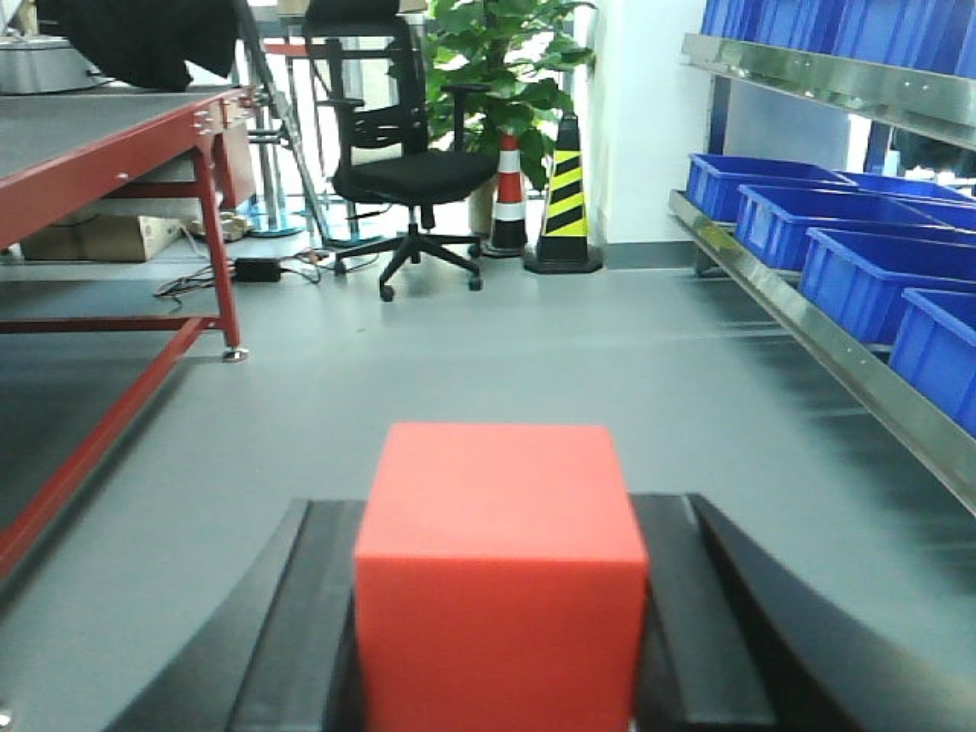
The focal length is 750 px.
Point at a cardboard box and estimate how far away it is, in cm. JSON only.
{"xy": [86, 235], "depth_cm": 342.3}
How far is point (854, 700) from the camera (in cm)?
6.5
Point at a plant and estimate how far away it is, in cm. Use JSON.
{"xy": [510, 46], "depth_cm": 332.0}
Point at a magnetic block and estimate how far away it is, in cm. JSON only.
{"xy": [504, 557], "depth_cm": 8.3}
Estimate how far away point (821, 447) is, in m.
1.908
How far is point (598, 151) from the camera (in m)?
3.267
